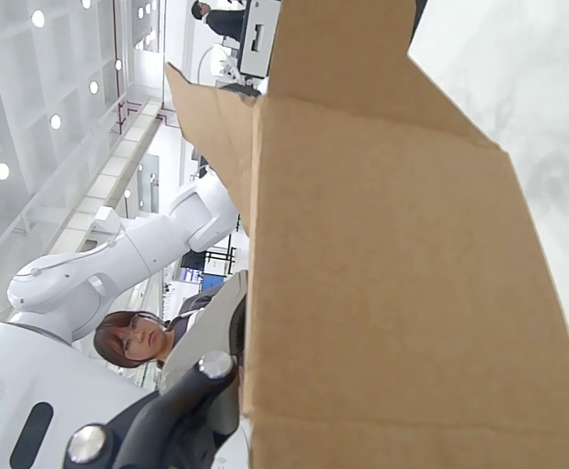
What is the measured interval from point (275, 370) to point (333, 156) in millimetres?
53

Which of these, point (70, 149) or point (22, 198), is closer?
point (22, 198)

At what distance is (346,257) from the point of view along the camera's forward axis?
2.78 inches

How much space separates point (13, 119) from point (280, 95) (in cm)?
606.9

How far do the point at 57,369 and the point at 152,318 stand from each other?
747 millimetres

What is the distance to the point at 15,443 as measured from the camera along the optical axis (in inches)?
11.31

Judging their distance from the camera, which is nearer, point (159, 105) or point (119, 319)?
point (119, 319)

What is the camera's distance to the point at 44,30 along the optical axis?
4838 mm

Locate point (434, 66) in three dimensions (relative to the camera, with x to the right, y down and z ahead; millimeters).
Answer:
(207, -235, 490)

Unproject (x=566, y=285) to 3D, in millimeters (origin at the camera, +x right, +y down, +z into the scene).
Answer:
(227, 40, 265)

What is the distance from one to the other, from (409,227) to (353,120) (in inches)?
1.31

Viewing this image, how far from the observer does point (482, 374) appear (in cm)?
6.2

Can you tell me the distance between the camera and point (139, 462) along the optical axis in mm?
54

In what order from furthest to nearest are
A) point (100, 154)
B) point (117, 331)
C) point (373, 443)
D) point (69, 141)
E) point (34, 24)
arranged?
point (100, 154) > point (69, 141) > point (34, 24) > point (117, 331) > point (373, 443)

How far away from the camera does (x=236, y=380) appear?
7.7 cm

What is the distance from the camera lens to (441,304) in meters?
0.068

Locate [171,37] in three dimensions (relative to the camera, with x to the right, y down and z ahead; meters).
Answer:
(-2.166, -3.715, 6.438)

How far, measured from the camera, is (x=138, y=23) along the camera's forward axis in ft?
21.167

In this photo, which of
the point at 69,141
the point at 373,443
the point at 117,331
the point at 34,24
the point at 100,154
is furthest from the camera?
the point at 100,154

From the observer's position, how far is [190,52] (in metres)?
6.495

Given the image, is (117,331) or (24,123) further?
(24,123)

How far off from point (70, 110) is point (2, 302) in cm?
342.4

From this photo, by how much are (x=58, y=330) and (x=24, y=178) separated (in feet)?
18.996
